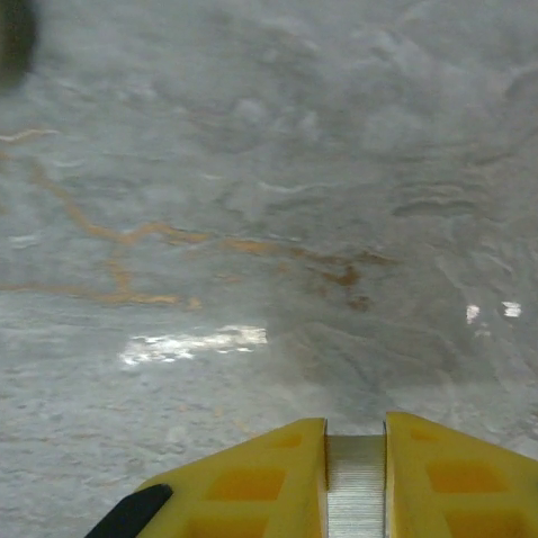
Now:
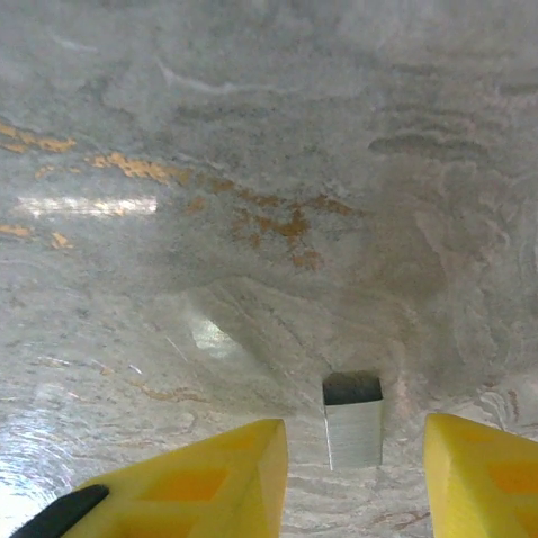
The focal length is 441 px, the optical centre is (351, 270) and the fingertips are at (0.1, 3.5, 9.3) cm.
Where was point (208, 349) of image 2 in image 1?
[293, 388]
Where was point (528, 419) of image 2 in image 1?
out of view
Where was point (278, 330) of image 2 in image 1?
[346, 367]
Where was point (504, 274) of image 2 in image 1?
[518, 301]
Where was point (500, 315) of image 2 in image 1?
[526, 341]
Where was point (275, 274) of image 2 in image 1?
[339, 317]
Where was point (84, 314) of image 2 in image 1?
[206, 362]
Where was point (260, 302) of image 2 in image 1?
[330, 342]
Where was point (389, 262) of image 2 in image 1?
[423, 300]
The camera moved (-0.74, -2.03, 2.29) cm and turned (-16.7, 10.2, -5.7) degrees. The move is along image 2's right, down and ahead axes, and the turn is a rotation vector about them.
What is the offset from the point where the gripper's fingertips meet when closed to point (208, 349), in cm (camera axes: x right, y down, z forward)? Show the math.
In image 1: (293, 388)
Lens distortion: small
With the camera's turn undone = (293, 388) rotated by (16.7, -10.2, 5.7) degrees = (208, 248)
Disparity in y = 248 - 349 = -101 px
Pixels from centre = 248 - 270 = -22 px
Depth = (focal length * move down - pixels from centre * move ahead) / disparity = (441 * (-2.03) - (-22) * 2.29) / (-101) = (-895.23 - (-50.38)) / (-101) = -844.85 / (-101) = 8.4 cm
Right of the camera = (x - centre x) * depth / focal length = (208 - 351) * 8.4 / 441 = -2.7 cm
Down from the camera = (y - centre y) * depth / focal length = (349 - 270) * 8.4 / 441 = 1.5 cm
Offset = (right, down, depth) - fingertips = (-2.7, 1.5, 8.4) - (0.1, 3.5, 9.3) = (-2.8, -2.0, -0.9) cm
Would the fingertips close on that exact spot? no
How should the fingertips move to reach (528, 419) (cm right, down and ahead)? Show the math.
In image 1: out of view, so can't triangulate
Depth by eye: about 11.0 cm
Right of the camera = (x - centre x) * depth / focal length = (528 - 351) * 11.0 / 441 = 4.4 cm
Down from the camera = (y - centre y) * depth / focal length = (419 - 270) * 11.0 / 441 = 3.7 cm
Offset = (right, down, depth) - fingertips = (4.4, 3.7, 11.0) - (0.1, 3.5, 9.3) = (4.3, 0.2, 1.7) cm
Would the fingertips close on that exact spot? maybe
